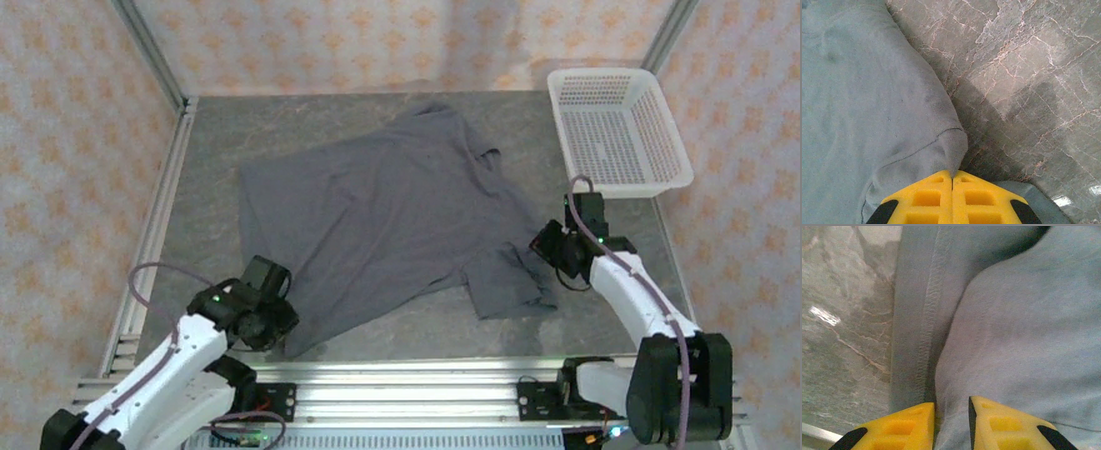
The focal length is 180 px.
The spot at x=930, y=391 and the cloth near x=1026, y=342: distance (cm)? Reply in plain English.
roughly 7cm
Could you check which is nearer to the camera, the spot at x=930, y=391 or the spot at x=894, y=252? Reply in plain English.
Should be the spot at x=894, y=252.
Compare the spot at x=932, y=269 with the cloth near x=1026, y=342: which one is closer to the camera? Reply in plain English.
The nearer one is the spot at x=932, y=269.
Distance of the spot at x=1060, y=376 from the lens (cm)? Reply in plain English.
13cm from the camera.
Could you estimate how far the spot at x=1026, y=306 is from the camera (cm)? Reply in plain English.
Roughly 11cm from the viewpoint.
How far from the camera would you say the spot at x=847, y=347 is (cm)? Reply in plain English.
The spot at x=847, y=347 sits about 9cm away.
